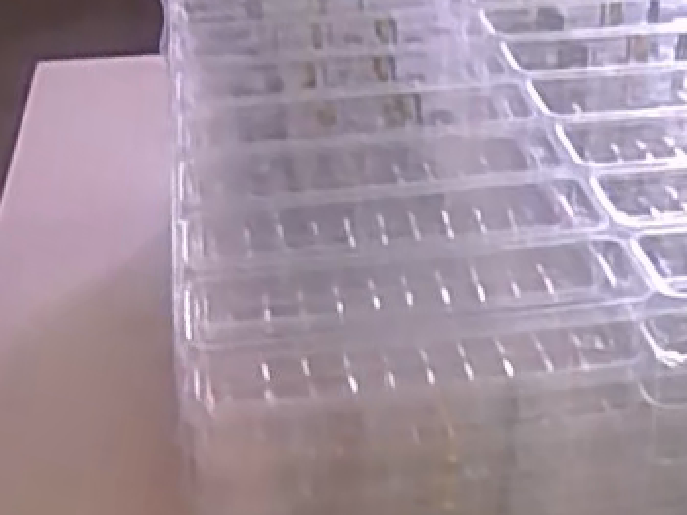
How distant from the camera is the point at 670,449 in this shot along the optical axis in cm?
43.1

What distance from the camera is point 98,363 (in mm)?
655

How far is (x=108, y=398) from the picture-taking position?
2.056 ft

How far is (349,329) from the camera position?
441 millimetres

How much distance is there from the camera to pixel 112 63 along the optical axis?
1023 mm

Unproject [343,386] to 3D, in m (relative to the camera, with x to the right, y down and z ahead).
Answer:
(0.000, 0.046, 0.415)

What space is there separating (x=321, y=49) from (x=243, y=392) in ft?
0.959

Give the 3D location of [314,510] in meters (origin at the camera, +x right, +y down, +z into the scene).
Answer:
(-0.011, 0.094, 0.428)

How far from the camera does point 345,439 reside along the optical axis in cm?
41.2

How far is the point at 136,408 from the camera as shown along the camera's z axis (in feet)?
1.993

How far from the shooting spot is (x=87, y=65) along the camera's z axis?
1032 mm

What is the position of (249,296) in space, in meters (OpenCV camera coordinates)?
(-0.036, 0.016, 0.465)

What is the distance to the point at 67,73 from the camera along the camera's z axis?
1.029 metres

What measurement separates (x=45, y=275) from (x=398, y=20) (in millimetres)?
299
